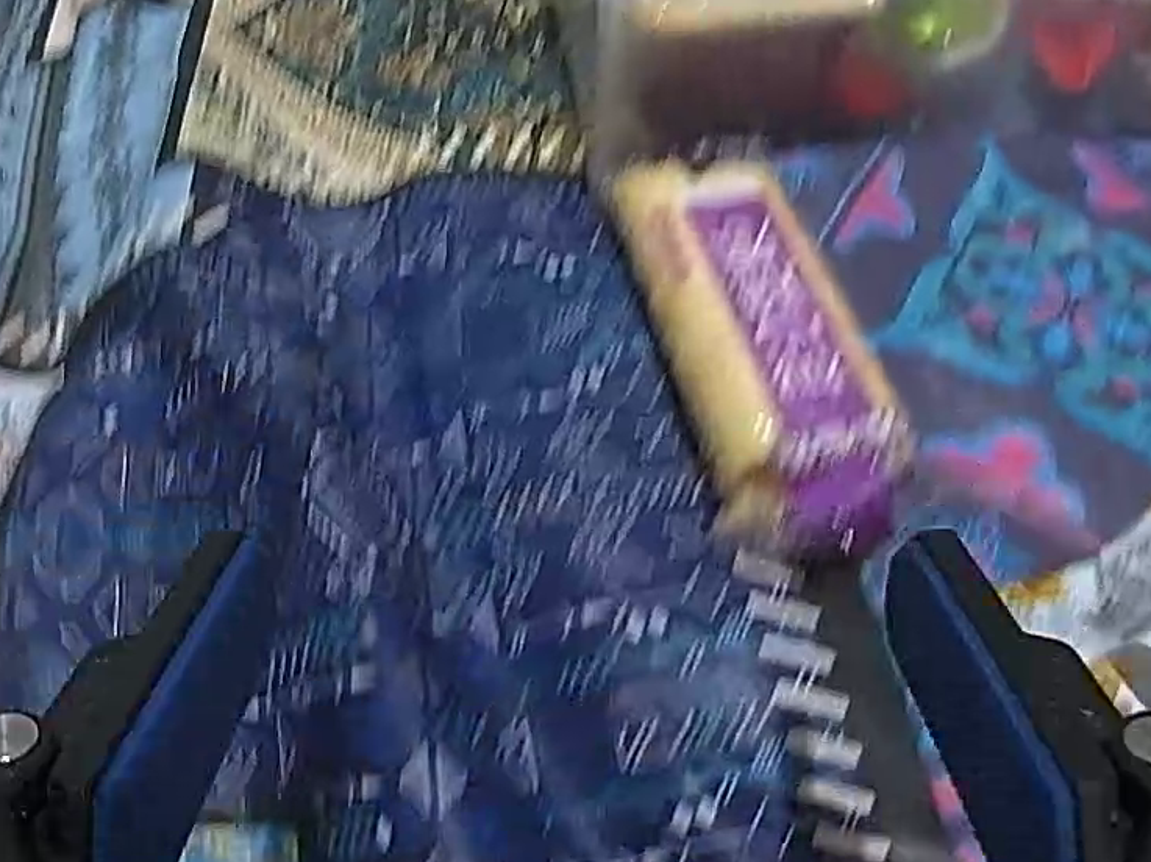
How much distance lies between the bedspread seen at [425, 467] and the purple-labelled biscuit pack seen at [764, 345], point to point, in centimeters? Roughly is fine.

~8 centimeters

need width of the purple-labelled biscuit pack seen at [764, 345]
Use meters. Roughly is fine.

~0.04 meters

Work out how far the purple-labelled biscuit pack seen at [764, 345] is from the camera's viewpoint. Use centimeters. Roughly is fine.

~21 centimeters

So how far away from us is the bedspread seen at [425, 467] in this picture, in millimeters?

~216 millimeters

